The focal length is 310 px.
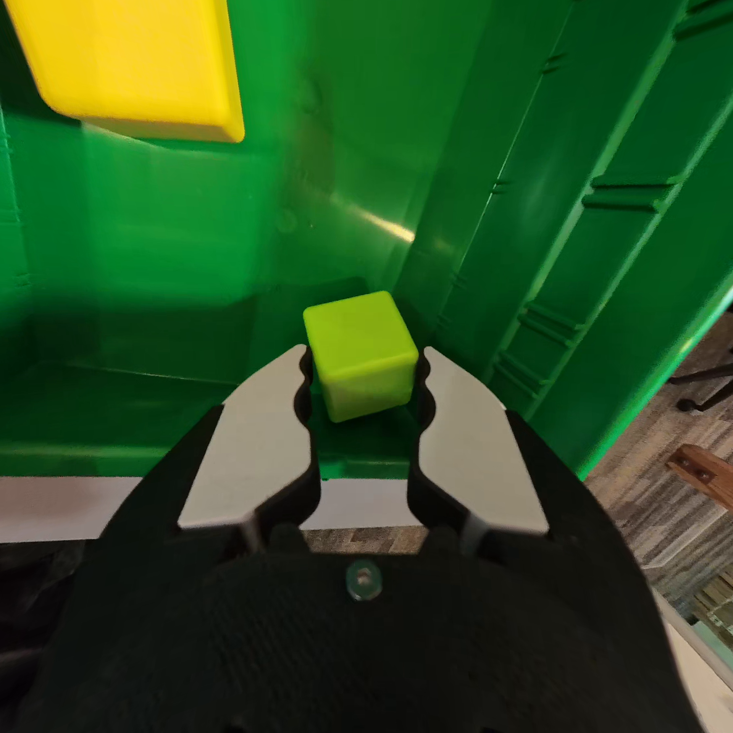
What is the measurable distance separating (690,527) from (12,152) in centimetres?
416.5

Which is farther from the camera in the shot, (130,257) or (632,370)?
(130,257)

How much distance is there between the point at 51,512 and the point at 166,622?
208mm

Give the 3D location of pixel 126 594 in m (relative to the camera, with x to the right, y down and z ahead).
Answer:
(-0.040, 0.038, 0.052)

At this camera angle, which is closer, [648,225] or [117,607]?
[117,607]

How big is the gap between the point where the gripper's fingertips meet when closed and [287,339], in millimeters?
45

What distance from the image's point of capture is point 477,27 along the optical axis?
11.9 centimetres

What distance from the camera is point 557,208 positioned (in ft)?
0.40

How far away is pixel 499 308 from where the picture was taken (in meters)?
0.14

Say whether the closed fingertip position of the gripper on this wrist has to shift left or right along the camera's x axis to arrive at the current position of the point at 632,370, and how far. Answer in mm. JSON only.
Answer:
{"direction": "right", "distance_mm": 83}

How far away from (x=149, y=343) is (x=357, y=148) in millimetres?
127

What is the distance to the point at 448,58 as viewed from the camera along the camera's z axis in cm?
12.2

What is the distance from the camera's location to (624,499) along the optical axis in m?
2.05

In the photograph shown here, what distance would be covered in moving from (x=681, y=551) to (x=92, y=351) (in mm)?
4601

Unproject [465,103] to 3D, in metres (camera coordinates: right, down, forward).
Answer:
(0.042, -0.112, 0.131)

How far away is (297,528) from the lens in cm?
6.0

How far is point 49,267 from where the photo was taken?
12.0 cm

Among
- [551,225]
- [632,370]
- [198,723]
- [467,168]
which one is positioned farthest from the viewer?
[467,168]

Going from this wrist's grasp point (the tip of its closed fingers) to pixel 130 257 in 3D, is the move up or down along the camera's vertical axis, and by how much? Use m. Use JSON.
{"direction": "up", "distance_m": 0.038}

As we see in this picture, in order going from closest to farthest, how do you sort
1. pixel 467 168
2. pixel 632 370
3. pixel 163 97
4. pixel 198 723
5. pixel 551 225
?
1. pixel 198 723
2. pixel 163 97
3. pixel 632 370
4. pixel 551 225
5. pixel 467 168

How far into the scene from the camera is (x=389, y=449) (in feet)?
0.53

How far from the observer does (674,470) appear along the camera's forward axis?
1.90 meters

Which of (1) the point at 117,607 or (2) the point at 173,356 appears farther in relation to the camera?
(2) the point at 173,356

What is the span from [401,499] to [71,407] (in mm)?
220

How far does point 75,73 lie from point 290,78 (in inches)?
2.73

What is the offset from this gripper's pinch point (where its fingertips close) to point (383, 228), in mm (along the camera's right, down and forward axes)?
(9, -59, 2)

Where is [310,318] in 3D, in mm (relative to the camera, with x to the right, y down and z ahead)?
(-24, -20, 131)
